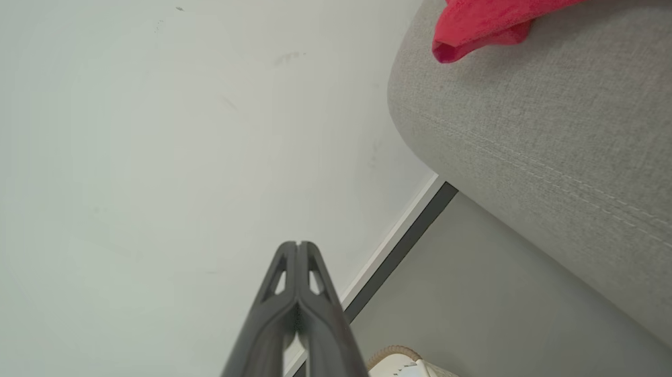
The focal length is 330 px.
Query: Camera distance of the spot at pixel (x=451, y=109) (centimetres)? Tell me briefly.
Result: 30.2 cm from the camera.
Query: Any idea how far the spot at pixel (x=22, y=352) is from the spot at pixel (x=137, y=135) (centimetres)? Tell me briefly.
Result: Looks like 59.0 cm.
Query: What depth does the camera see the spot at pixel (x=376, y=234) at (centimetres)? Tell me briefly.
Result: 70.2 cm, roughly.
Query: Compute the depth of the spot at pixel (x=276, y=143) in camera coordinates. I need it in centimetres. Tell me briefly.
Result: The spot at pixel (x=276, y=143) sits about 57.5 cm away.
